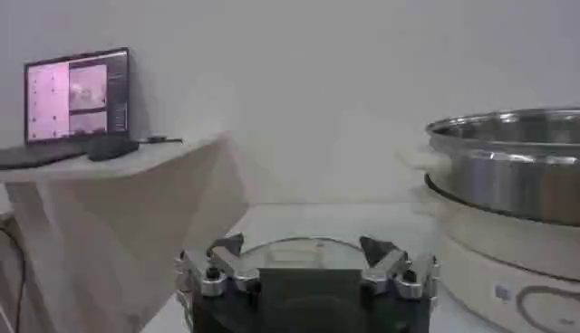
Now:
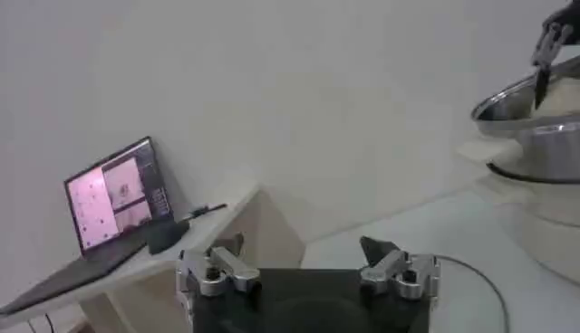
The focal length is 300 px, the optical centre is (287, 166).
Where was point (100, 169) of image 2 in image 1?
[67, 65]
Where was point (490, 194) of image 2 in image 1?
[416, 201]
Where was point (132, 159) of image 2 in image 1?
[104, 66]
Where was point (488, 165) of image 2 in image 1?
[425, 176]
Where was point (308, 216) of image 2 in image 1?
[260, 179]
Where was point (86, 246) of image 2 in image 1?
[31, 137]
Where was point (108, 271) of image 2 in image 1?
[44, 163]
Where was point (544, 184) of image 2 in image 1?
[458, 203]
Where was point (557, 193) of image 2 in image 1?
[465, 214]
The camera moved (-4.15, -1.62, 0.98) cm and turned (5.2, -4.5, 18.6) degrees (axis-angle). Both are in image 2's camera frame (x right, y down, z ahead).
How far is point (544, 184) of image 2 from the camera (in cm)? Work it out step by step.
Match in image 1: (458, 203)
Lens distortion: small
With the camera's turn undone = (458, 203) rotated by (-5.2, 4.5, -18.6) degrees = (499, 169)
Disparity in x = 499 − 544 = -45 px
Pixels from centre = 499 − 287 = 212 px
Depth = (focal length × move right − pixels from centre × move ahead) / disparity = (300 × (-4.15) − 212 × 0.98) / (-45) = (-1245 − 207.76) / (-45) = -1452.76 / (-45) = 32.3 cm
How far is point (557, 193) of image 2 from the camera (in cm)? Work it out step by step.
Match in image 1: (465, 214)
Lens distortion: small
With the camera's turn undone = (465, 214) rotated by (-5.2, 4.5, -18.6) degrees = (511, 178)
Disparity in x = 511 − 557 = -46 px
Pixels from centre = 511 − 287 = 224 px
Depth = (focal length × move right − pixels from centre × move ahead) / disparity = (300 × (-4.15) − 224 × 0.98) / (-46) = (-1245 − 219.52) / (-46) = -1464.52 / (-46) = 31.8 cm
